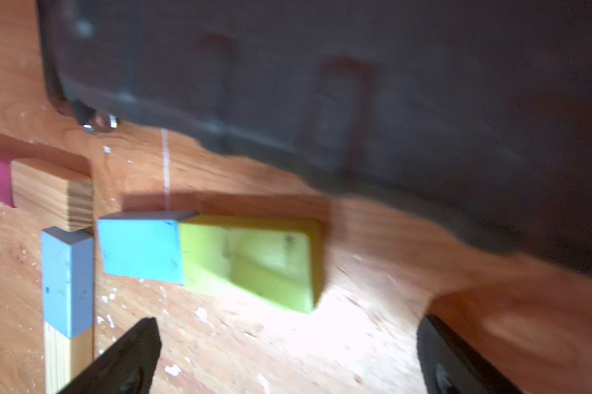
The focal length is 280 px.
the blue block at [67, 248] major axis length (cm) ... 6
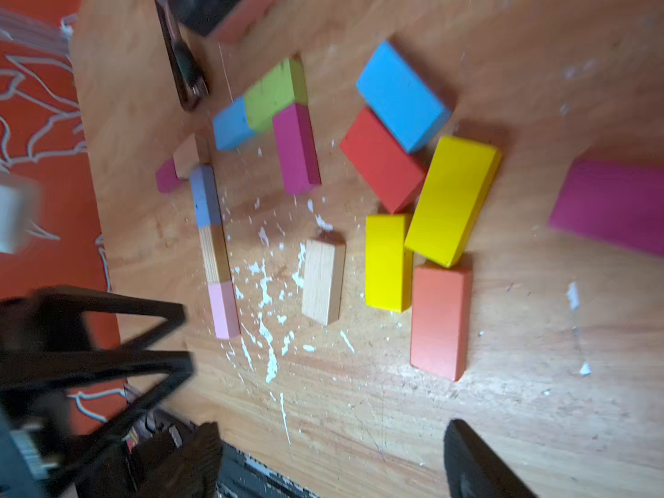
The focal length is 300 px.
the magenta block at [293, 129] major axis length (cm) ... 6
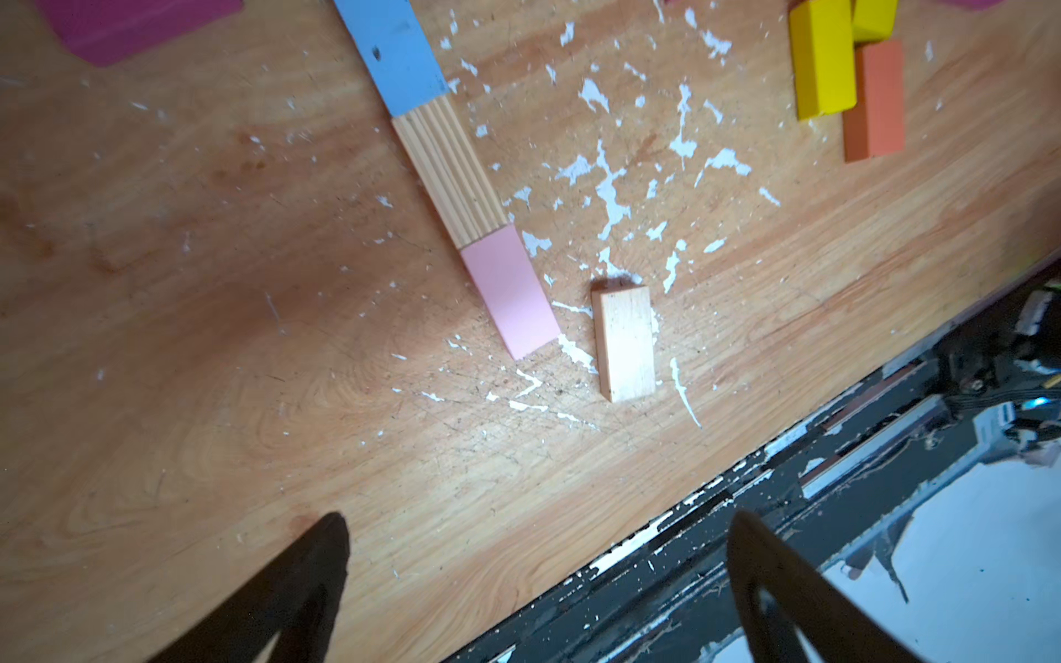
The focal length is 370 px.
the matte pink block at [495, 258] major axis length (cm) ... 6
